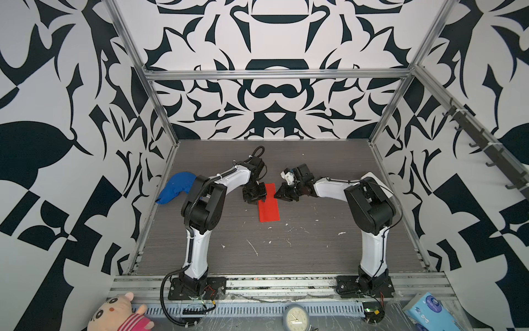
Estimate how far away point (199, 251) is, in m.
0.602
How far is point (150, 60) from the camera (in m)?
0.923
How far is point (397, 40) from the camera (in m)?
0.872
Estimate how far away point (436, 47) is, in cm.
83.2
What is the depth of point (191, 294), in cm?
68.8
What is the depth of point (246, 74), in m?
0.962
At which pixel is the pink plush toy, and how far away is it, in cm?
(118, 312), 64.3 cm
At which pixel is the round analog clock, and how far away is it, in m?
(296, 317), 0.663 m
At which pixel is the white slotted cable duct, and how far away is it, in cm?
(236, 309), 71.5 cm
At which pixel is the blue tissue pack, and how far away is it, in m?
(425, 312), 0.664 m
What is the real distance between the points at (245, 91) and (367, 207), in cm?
78.5
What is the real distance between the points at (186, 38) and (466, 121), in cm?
105.3
